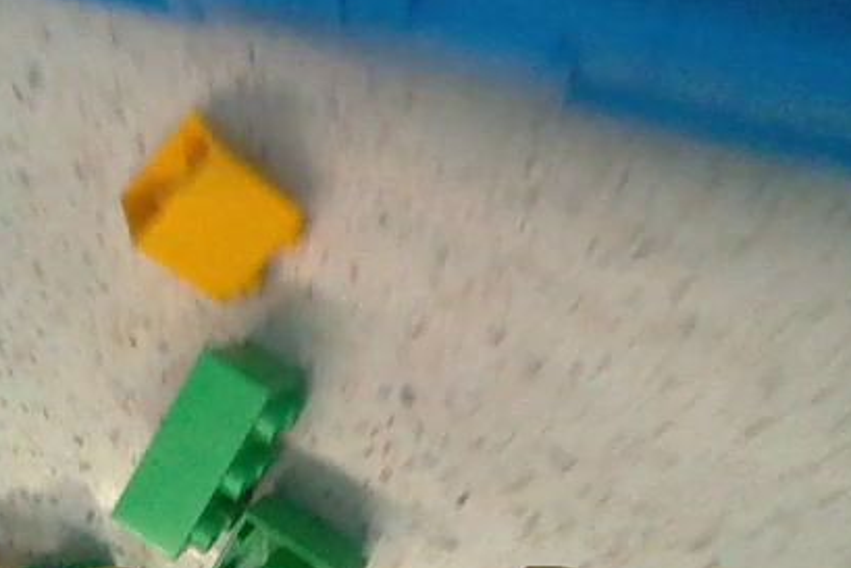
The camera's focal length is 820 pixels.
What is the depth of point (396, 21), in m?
0.150
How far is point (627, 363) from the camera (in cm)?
19.5
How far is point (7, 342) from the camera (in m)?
0.234
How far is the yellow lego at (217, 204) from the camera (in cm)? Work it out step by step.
Actual size ≈ 3.2 cm
Opposite edges: (163, 265), (252, 166)
Apparent size = √((252 - 163)² + (265 - 166)²) = 133 px
Distance from the camera = focal length × actual size / apparent size = 820 × 3.2 / 133 = 19.7 cm
